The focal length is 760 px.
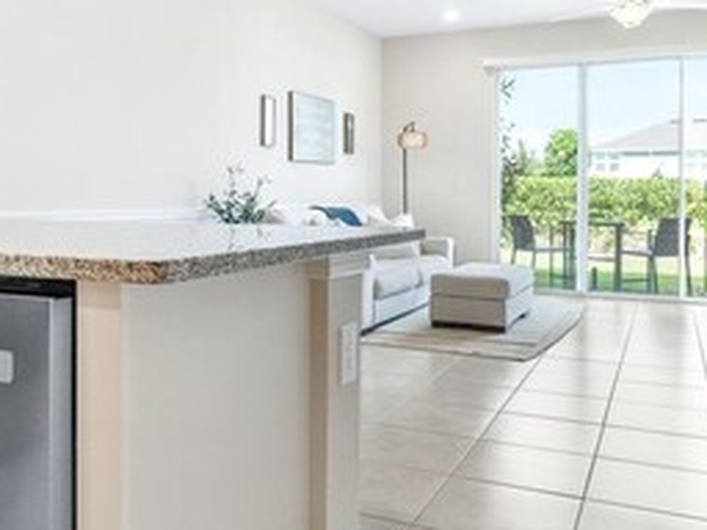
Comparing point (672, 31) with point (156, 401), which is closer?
point (156, 401)

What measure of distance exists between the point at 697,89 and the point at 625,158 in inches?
34.9

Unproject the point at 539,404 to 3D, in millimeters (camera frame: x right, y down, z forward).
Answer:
(869, 637, 3791)

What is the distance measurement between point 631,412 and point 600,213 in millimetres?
4304

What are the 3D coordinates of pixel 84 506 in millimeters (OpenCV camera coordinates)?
(-387, 338, 1100)

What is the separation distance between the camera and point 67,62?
378cm

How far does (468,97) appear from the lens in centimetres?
802

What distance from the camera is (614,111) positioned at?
24.8 ft

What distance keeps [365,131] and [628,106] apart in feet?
8.48

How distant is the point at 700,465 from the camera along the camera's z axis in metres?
3.06

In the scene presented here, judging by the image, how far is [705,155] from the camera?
24.0 feet

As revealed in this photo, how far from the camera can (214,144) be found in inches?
205

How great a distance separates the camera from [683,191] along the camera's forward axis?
7.41 metres

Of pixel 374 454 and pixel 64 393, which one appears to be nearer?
pixel 64 393

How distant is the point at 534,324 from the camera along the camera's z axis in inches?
229

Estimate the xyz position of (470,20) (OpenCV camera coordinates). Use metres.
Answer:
(1.15, -2.46, 7.48)

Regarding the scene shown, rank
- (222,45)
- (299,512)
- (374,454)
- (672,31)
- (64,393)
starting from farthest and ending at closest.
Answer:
(672,31) > (222,45) > (374,454) > (299,512) > (64,393)

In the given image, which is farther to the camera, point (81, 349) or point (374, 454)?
point (374, 454)

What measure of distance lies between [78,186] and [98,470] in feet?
10.3

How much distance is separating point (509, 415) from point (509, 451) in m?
0.48

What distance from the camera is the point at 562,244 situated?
7.85 meters

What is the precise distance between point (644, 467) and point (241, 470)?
2.12 m

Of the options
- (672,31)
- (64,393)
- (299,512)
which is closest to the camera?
(64,393)
